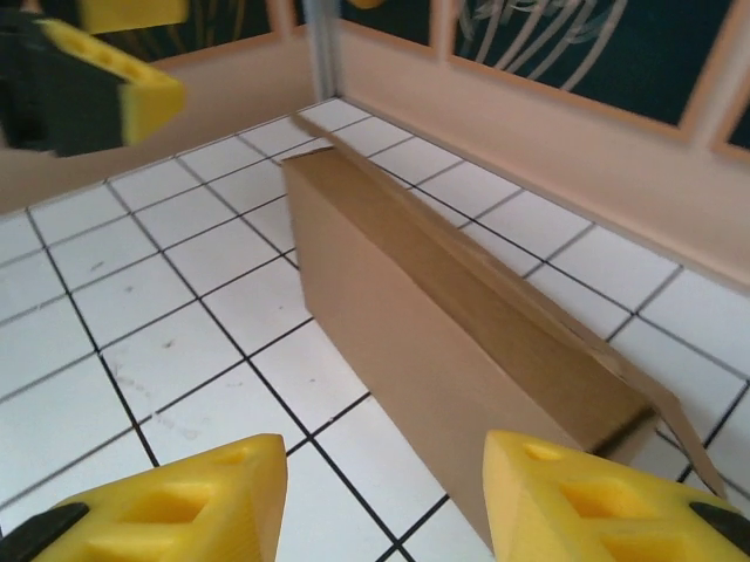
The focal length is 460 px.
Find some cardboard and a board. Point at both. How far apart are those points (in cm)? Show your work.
Cardboard: pixel (459, 348), depth ≈ 22.3 cm
Board: pixel (631, 57), depth ≈ 45.9 cm
Offset across the image ≈ 33.7 cm
Depth offset = 45.9 - 22.3 = 23.6 cm
Straight-line distance = √(offset across the image² + depth offset²) = √(33.7² + 23.6²) = 41.1 cm
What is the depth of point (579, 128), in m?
0.533
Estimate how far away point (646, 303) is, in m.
0.439
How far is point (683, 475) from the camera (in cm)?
32.2
